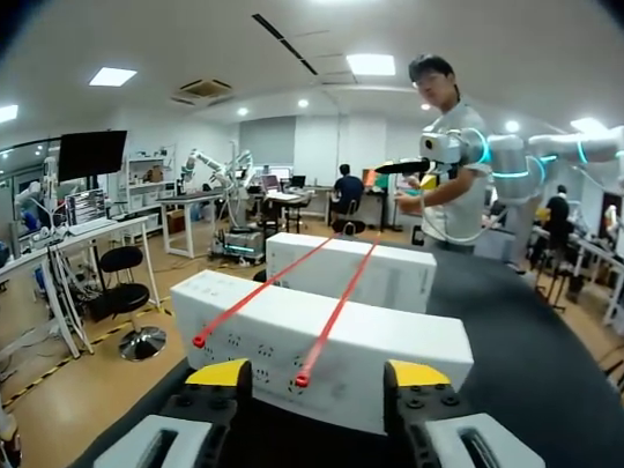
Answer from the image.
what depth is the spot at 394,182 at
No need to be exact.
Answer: Roughly 465 centimetres.
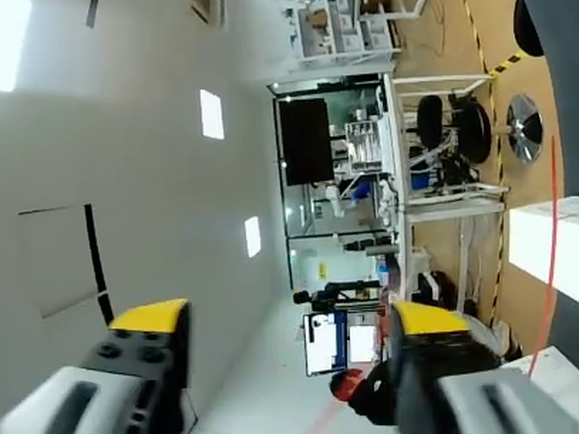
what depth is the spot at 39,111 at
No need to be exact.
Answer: Roughly 119 centimetres.
